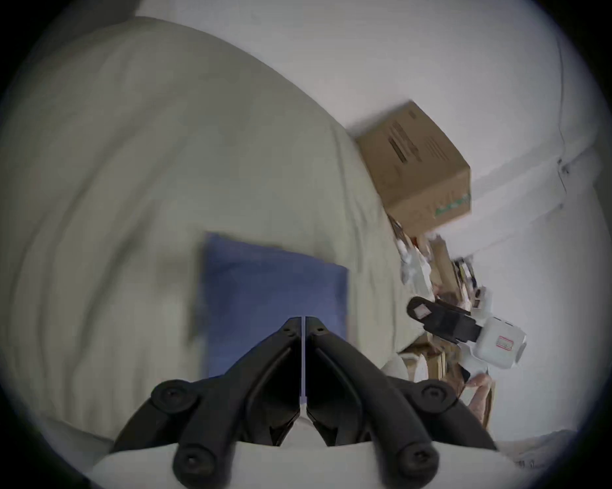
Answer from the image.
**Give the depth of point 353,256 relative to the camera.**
39.7 cm.

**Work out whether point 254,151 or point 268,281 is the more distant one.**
Point 254,151.

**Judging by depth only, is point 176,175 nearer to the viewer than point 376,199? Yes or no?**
Yes.

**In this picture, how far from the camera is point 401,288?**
58.9 cm.

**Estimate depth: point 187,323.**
14.0 cm.

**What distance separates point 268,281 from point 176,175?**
17.3 cm.

